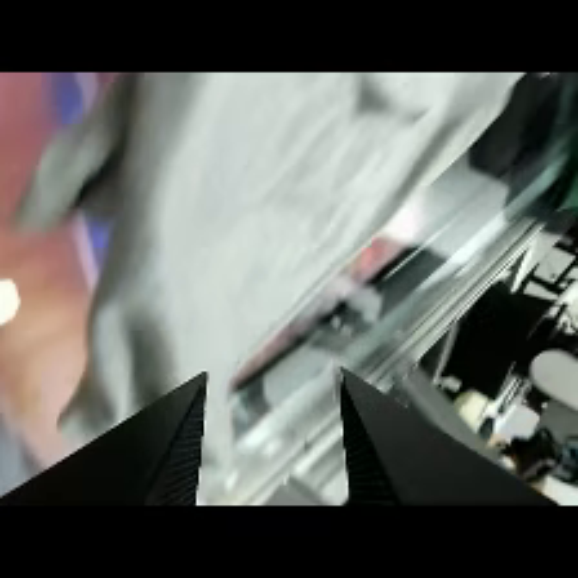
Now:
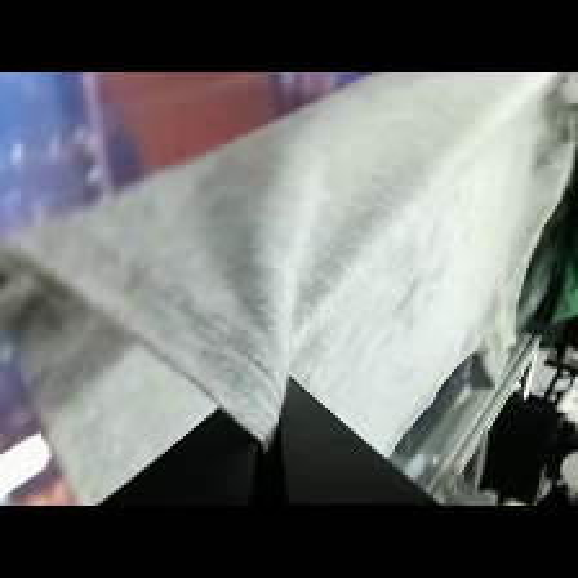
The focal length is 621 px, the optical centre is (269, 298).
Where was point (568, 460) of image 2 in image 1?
[539, 359]
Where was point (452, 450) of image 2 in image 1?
[414, 335]
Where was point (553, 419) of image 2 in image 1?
[535, 314]
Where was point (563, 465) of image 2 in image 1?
[533, 363]
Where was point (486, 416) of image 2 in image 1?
[458, 305]
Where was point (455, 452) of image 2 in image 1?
[415, 339]
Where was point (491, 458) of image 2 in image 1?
[458, 347]
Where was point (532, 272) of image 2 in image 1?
[547, 147]
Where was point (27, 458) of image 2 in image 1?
out of view
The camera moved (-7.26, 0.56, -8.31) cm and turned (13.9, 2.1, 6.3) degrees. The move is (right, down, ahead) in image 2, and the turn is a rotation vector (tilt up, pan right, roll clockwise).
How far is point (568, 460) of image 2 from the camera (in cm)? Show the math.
Match in image 1: (539, 359)
Lens distortion: small
With the camera's turn undone = (539, 359) rotated by (-13.9, -2.1, -6.3) degrees = (538, 485)
Shift in x = 538 - 568 = -30 px
Pixels from centre = 538 - 269 = 269 px
Depth = (focal length · move right - pixels from centre · move ahead) / shift = (621 · (-7.26) - 269 · (-8.31)) / (-30) = (-4508.46 - (-2235.39)) / (-30) = -2273.07 / (-30) = 75.8 cm
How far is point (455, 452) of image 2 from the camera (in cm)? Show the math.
Match in image 1: (415, 339)
Lens distortion: small
With the camera's turn undone = (415, 339) rotated by (-13.9, -2.1, -6.3) degrees = (409, 479)
Shift in x = 409 - 455 = -46 px
Pixels from centre = 409 - 269 = 140 px
Depth = (focal length · move right - pixels from centre · move ahead) / shift = (621 · (-7.26) - 140 · (-8.31)) / (-46) = (-4508.46 - (-1163.4)) / (-46) = -3345.06 / (-46) = 72.7 cm
